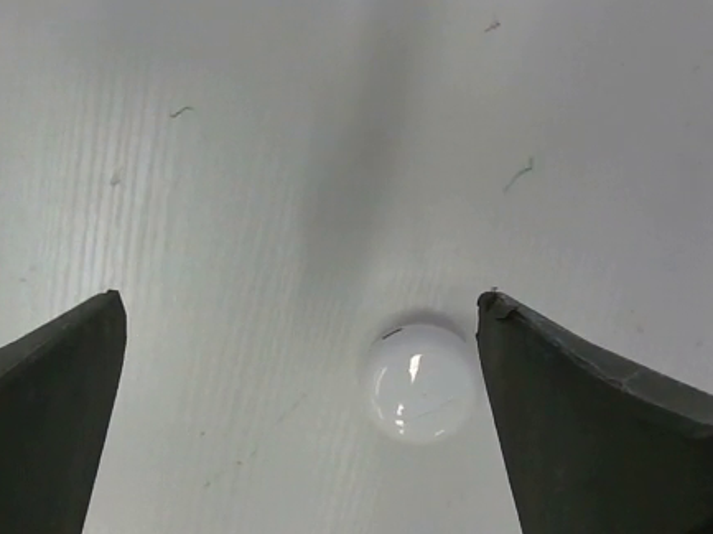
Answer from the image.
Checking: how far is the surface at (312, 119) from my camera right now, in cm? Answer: Approximately 25.1 centimetres.
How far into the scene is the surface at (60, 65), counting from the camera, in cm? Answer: Maybe 23.9 centimetres.
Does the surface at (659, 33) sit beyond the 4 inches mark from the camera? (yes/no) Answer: yes
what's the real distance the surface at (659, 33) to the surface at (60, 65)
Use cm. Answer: roughly 23.4 centimetres
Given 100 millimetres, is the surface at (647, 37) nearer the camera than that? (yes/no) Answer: no
